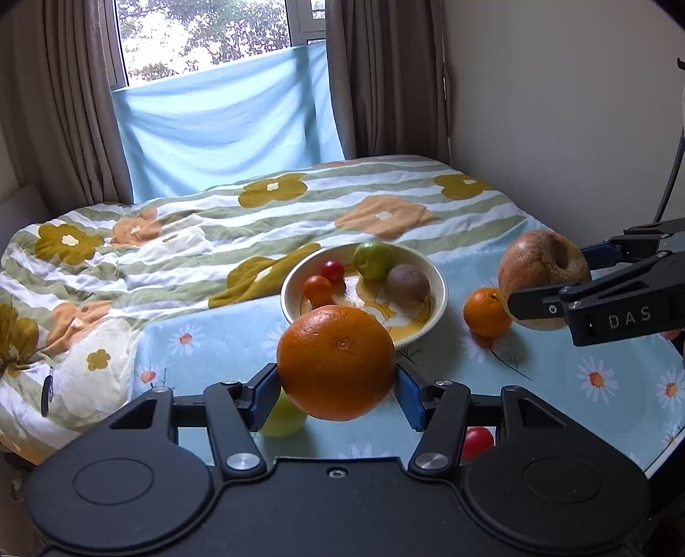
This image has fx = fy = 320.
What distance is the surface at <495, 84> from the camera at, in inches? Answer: 36.8
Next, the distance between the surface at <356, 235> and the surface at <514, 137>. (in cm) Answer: 77.8
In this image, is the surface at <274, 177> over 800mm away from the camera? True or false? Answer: True
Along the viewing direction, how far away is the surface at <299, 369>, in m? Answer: 0.127
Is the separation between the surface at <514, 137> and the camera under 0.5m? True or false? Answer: False
